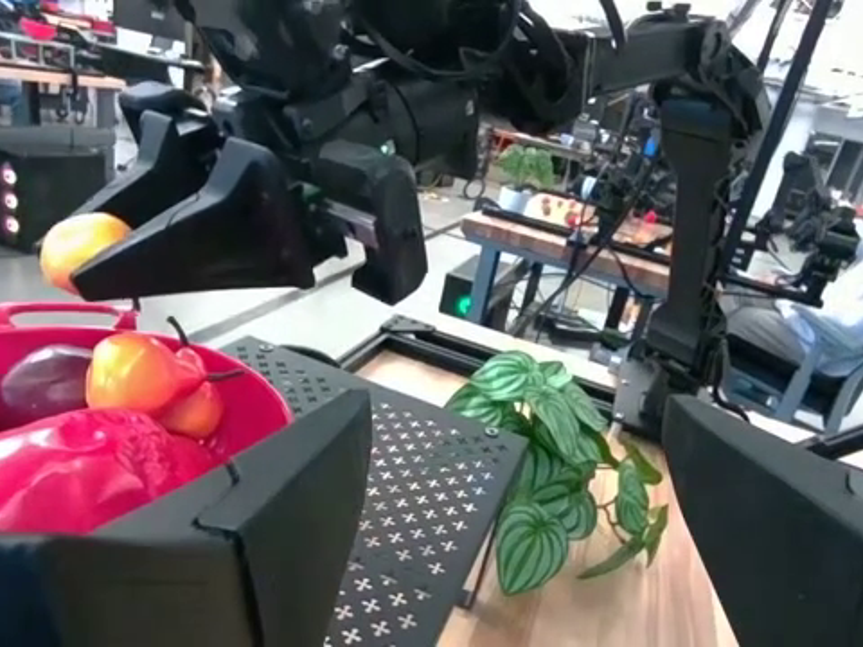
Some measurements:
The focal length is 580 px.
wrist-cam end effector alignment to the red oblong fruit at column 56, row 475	Left: 11.4 cm, then down: 2.8 cm.
